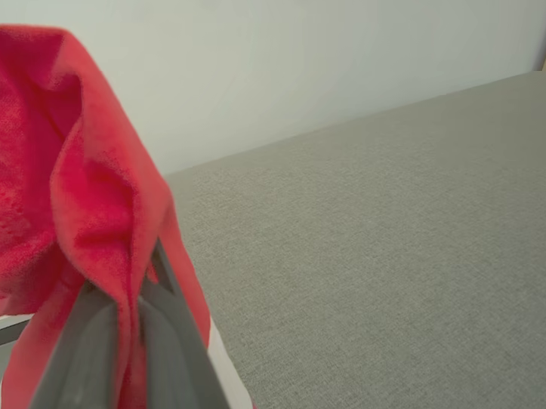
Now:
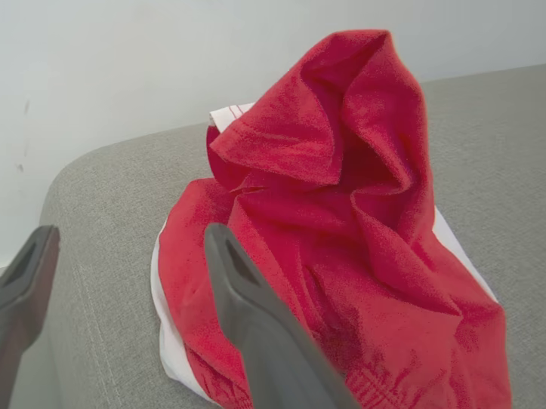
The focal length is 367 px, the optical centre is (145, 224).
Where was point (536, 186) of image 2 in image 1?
[469, 220]
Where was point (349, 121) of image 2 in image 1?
moved
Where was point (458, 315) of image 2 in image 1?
moved
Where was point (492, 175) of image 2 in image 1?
[430, 213]
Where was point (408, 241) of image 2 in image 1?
moved
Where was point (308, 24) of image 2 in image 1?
[267, 81]
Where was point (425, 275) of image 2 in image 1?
moved
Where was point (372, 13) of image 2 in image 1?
[324, 65]
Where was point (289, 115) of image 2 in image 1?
moved
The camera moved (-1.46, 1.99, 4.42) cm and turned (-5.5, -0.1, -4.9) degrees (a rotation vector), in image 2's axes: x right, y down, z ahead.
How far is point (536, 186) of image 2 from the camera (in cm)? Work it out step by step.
Same point in image 1: (469, 220)
Lens distortion: too large to triangulate
Depth ≈ 26.6 cm
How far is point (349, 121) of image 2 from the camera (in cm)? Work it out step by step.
Same point in image 1: it moved, so can't triangulate
Depth ≈ 13.8 cm
